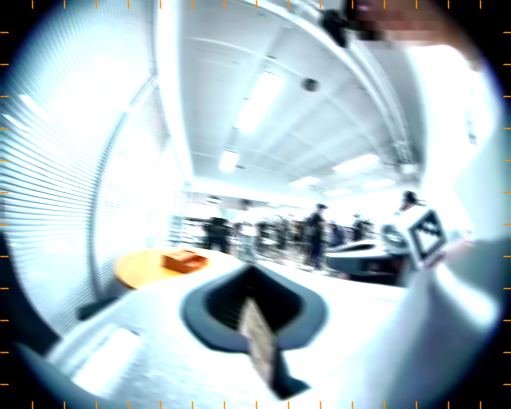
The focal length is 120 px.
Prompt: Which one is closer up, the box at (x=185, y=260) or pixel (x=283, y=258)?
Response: the box at (x=185, y=260)

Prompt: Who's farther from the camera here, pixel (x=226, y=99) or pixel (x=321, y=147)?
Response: pixel (x=321, y=147)

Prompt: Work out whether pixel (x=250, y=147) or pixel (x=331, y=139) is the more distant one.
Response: pixel (x=250, y=147)

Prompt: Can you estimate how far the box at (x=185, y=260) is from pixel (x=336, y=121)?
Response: about 4.00 m

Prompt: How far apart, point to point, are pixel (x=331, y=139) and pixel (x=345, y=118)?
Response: about 0.93 m

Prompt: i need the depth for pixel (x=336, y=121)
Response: about 2.38 m

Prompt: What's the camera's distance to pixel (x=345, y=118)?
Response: about 2.22 m

